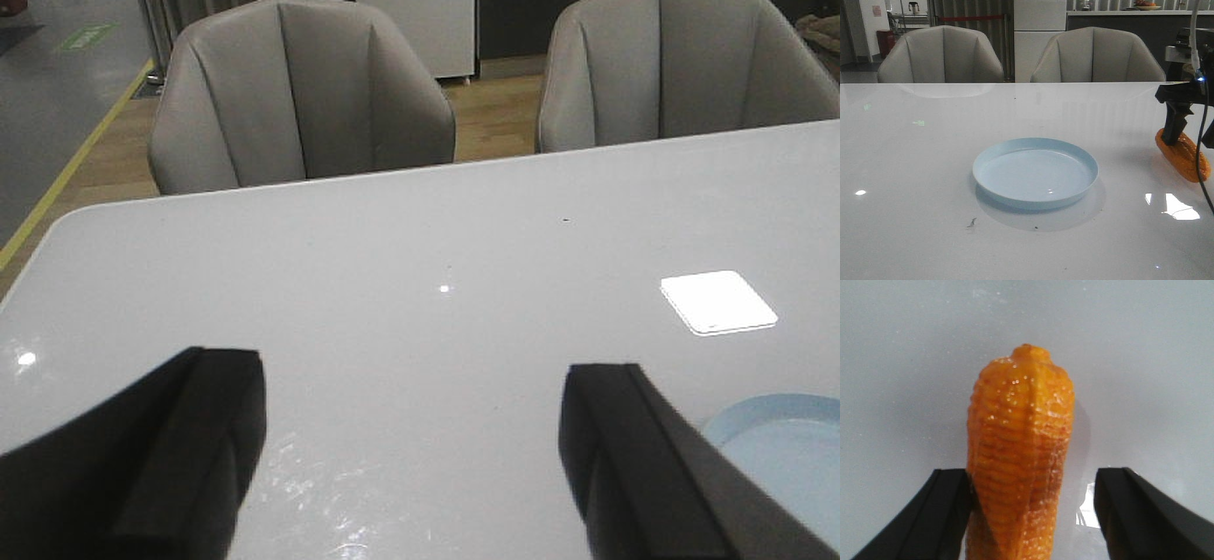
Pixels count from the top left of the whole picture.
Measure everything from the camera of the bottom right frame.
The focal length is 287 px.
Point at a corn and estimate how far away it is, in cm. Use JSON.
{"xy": [1017, 455], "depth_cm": 10.8}
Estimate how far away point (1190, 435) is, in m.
0.15
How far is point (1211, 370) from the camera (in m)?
0.15
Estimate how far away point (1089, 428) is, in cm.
15.5
